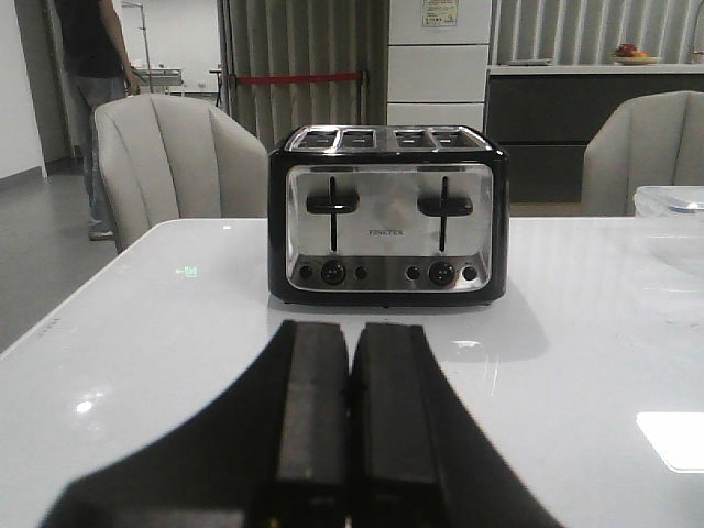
The 3D distance between the point at column 455, row 202 and the point at column 215, row 492 comes to 50.2 centimetres.
The point at column 549, row 414 is at a depth of 42.2 centimetres.
The camera depth at the point at column 485, row 146 is 57.0 centimetres.
Taking depth into account, the point at column 395, row 128 and the point at column 485, row 146 are 17.9 centimetres apart.
The camera sees the point at column 605, row 234 at a depth of 83.0 centimetres.
In this image, the depth of the point at column 175, row 381 is roughly 46.8 centimetres.
Seen from the camera, the point at column 395, row 128 lies at a depth of 72.1 centimetres.
The camera sees the point at column 215, row 492 at a depth of 6.3 centimetres.
